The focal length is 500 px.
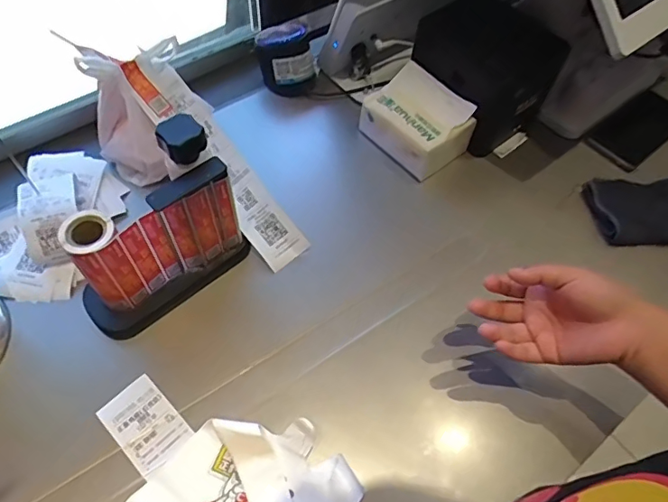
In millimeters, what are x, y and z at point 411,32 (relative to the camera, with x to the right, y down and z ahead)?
(103, -291, 673)

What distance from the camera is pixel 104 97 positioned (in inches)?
22.71

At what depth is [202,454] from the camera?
458 millimetres

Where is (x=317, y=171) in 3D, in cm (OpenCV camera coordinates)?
(-2.5, -11.8, 75.6)

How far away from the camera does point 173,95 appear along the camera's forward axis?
56.7 centimetres

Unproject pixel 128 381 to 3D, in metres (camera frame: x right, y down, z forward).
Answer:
(-0.201, 0.128, 0.495)

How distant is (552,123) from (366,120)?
10.36 inches

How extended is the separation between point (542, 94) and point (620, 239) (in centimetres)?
20.8

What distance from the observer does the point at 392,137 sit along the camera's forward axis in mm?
637

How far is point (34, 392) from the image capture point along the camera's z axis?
0.480 meters

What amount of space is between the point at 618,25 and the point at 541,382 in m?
0.377

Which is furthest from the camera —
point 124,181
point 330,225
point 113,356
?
point 330,225

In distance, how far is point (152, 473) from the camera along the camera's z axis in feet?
1.473

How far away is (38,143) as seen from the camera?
2.005 feet

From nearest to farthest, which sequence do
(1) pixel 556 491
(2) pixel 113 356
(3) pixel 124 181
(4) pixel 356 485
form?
(1) pixel 556 491, (4) pixel 356 485, (2) pixel 113 356, (3) pixel 124 181

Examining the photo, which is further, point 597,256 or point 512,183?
point 597,256

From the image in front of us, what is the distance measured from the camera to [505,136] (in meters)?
0.674

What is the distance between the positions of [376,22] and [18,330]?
58.5 cm

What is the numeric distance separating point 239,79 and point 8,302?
17.30 inches

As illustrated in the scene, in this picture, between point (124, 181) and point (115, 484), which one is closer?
point (115, 484)

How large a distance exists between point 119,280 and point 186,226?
0.259 feet

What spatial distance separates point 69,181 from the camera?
554 millimetres
